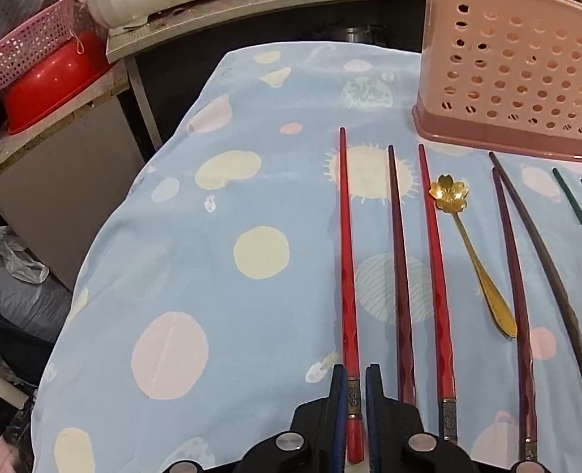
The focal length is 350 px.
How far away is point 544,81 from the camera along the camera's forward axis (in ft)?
0.651

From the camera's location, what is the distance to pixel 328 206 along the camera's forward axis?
8.80 inches

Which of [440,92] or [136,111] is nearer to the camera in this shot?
[440,92]

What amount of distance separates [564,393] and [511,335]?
0.045 meters

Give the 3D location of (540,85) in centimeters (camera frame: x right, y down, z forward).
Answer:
(18.3, -12.7, 20.1)

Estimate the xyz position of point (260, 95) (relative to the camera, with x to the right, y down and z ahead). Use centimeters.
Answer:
(-3.5, -14.0, 32.8)

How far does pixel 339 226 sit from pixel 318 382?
0.097 meters

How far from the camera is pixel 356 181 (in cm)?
23.7

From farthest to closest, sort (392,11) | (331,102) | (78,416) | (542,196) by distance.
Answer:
1. (392,11)
2. (331,102)
3. (542,196)
4. (78,416)

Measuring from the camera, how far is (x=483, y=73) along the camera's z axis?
0.696 ft

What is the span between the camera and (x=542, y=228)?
19.3 cm

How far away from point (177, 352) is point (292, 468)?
4.61 inches

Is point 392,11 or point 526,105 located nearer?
point 526,105

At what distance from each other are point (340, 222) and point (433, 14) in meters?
0.168

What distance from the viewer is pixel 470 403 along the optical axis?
132 millimetres

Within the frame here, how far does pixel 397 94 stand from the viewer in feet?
1.036

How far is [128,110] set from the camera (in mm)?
556

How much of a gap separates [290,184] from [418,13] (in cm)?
82.7

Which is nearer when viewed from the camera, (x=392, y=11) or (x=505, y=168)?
(x=505, y=168)

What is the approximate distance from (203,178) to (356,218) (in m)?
0.122

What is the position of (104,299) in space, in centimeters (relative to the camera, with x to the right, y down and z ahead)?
(-12.1, 3.5, 19.7)

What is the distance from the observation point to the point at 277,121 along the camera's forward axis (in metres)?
0.301

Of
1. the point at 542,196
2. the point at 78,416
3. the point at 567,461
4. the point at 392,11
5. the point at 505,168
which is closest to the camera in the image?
the point at 567,461
